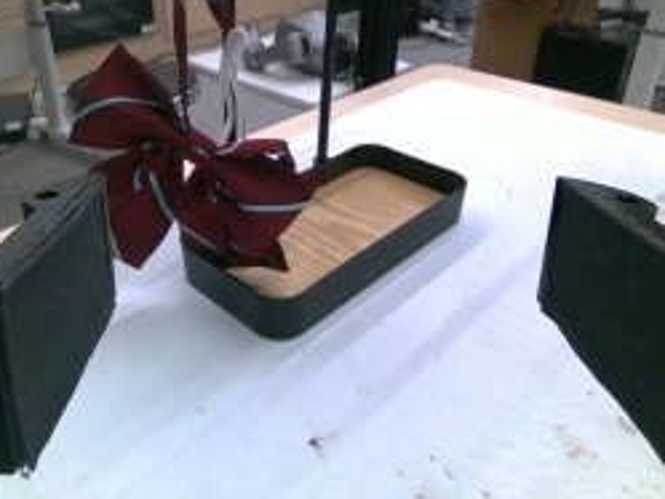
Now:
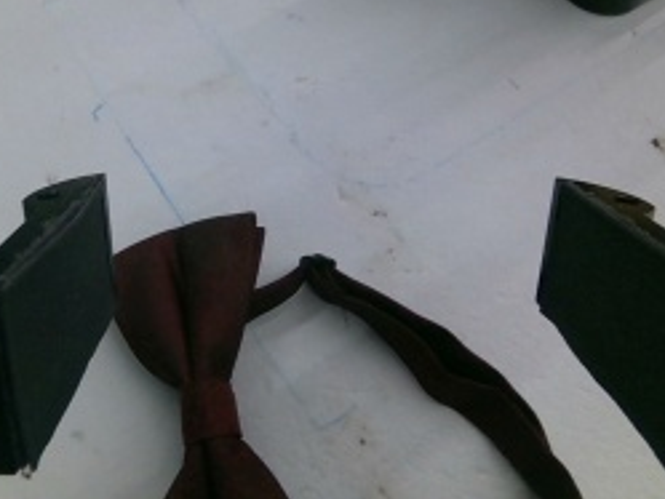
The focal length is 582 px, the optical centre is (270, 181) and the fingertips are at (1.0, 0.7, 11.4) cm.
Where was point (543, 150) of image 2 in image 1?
[216, 466]
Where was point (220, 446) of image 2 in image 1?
out of view
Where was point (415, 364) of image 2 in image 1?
out of view
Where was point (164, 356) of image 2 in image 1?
out of view
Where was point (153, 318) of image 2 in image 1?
out of view
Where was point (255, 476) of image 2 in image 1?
out of view
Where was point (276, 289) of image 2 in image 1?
out of view
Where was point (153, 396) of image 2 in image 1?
out of view
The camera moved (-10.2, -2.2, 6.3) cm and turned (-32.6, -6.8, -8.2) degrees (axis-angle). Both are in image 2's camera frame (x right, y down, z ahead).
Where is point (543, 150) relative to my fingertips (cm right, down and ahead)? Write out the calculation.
Same point in image 1: (216, 466)
Lens distortion: small
Corrected for the turn = (216, 466) rotated by (32.6, 6.8, 8.2) degrees = (275, 110)
Parallax in x = 275 - 543 = -268 px
Pixels from centre = 275 - 270 = 5 px
Depth = (focal length * move right - pixels from centre * move ahead) / parallax = (582 * (-10.2) - 5 * 6.3) / (-268) = (-5936.4 - 31.5) / (-268) = -5967.9 / (-268) = 22.3 cm
Right of the camera = (x - centre x) * depth / focal length = (543 - 270) * 22.3 / 582 = 10.5 cm
Down from the camera = (y - centre y) * depth / focal length = (150 - 181) * 22.3 / 582 = -1.2 cm
From the fingertips = (right, down, depth) - fingertips = (10.5, -1.2, 22.3) - (1.0, 0.7, 11.4) = (9.5, -1.9, 10.9) cm
Is that point where the fingertips would close? no
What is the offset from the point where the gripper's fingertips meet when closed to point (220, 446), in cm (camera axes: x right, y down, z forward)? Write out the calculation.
Same point in image 1: out of view, so can't triangulate
Depth ~ 15.3 cm
Right of the camera = (x - centre x) * depth / focal length = (220 - 270) * 15.3 / 582 = -1.3 cm
Down from the camera = (y - centre y) * depth / focal length = (446 - 181) * 15.3 / 582 = 7.0 cm
From the fingertips = (right, down, depth) - fingertips = (-1.3, 7.0, 15.3) - (1.0, 0.7, 11.4) = (-2.3, 6.3, 3.9) cm
Is that point where the fingertips would close? no
